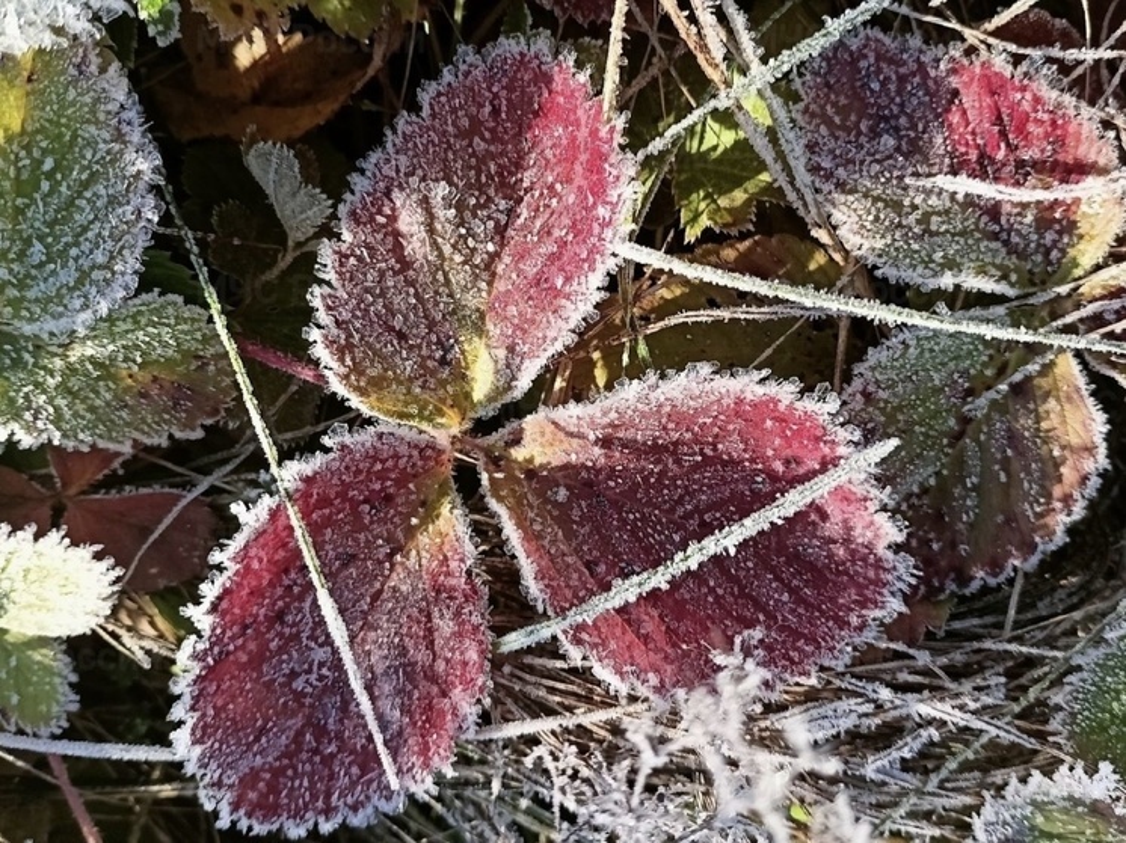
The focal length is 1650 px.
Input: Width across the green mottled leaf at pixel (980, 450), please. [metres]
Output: 0.028 metres
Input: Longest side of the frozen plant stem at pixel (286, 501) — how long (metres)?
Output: 0.065 metres
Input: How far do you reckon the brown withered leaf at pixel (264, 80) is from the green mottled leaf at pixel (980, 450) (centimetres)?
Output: 8.9 centimetres
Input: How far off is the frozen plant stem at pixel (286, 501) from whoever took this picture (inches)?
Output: 6.5 inches
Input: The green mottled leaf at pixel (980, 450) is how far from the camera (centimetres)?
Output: 18.3 centimetres
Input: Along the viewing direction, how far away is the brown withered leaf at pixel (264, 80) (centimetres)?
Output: 18.4 centimetres
